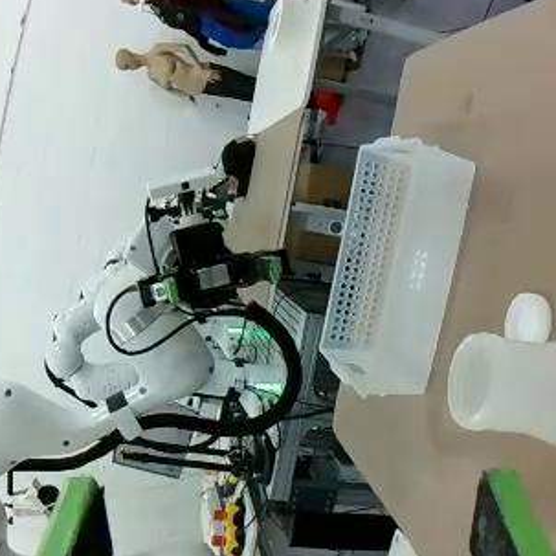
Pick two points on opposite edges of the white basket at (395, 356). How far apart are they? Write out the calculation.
Real size: about 27.4 cm
Opposite edges: (368, 393), (421, 141)
Apparent size = sqrt((421 - 368)^2 + (393 - 141)^2) = 258 px
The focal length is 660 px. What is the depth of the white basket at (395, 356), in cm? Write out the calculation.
Depth = focal length * real size / apparent size = 660 * 27.4 / 258 = 70.1 cm
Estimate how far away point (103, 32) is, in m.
3.842
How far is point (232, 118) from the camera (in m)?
4.070
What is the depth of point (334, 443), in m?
2.250
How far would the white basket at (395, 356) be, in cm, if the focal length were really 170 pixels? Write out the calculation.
Depth = focal length * real size / apparent size = 170 * 27.4 / 258 = 18.1 cm
